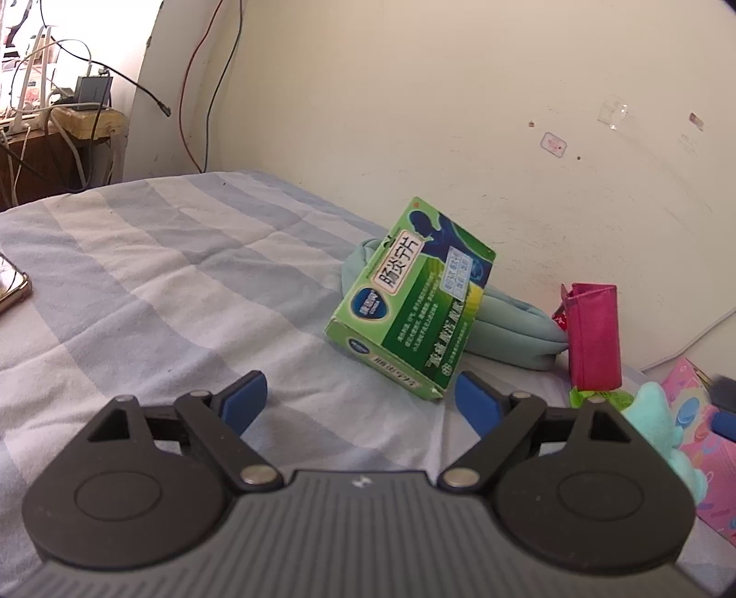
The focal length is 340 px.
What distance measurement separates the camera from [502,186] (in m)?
0.403

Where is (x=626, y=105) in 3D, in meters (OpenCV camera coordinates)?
(0.349, -0.249, 0.293)

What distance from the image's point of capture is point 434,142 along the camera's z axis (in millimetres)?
413

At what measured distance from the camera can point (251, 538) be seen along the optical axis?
4.3cm

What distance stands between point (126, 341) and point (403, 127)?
407 mm

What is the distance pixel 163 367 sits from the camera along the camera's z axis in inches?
5.81

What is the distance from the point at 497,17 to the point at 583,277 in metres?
0.375

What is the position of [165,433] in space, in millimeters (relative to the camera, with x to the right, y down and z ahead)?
(-56, 40, 83)

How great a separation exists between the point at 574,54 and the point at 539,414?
1.524ft

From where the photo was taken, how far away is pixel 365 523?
0.157 ft

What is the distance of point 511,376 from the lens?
25.1 centimetres

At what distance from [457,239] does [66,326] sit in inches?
10.13

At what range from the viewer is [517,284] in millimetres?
443

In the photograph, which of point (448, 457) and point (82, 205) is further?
point (82, 205)

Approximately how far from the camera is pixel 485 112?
1.224 ft

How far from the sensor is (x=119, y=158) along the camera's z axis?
417 mm

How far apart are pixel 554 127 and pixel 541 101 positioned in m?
0.038

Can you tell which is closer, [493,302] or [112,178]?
[493,302]

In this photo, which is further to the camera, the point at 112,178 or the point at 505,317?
the point at 112,178

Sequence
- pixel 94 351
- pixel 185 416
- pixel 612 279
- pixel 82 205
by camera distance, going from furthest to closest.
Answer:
1. pixel 612 279
2. pixel 82 205
3. pixel 94 351
4. pixel 185 416

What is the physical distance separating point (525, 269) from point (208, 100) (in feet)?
1.883

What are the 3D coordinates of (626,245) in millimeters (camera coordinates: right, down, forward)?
(366, -69, 364)

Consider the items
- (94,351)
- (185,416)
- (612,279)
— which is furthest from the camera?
(612,279)
